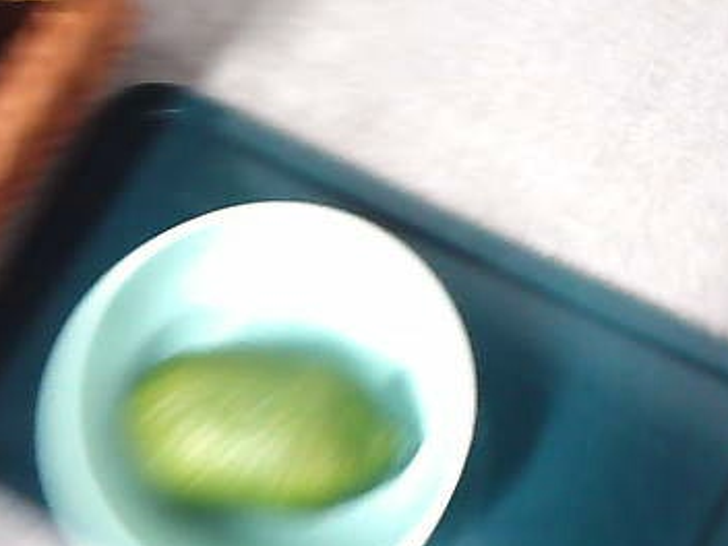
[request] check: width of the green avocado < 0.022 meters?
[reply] No
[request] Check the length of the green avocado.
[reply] ~0.087 meters
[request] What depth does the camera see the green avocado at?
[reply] ~0.262 meters
